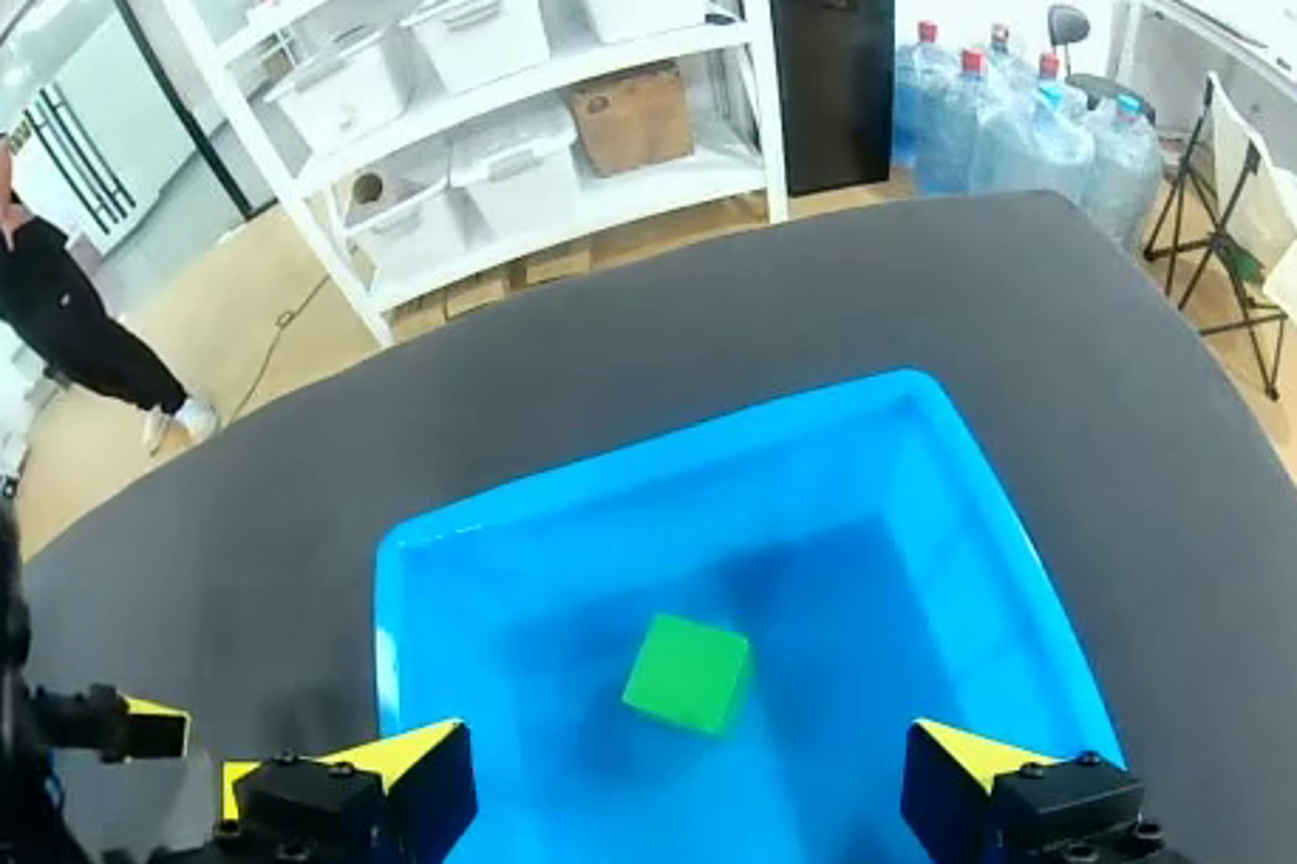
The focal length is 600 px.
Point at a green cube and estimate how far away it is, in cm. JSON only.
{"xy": [686, 681], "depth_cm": 16.6}
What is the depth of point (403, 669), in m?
0.144
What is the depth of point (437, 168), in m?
1.128
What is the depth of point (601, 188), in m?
1.328
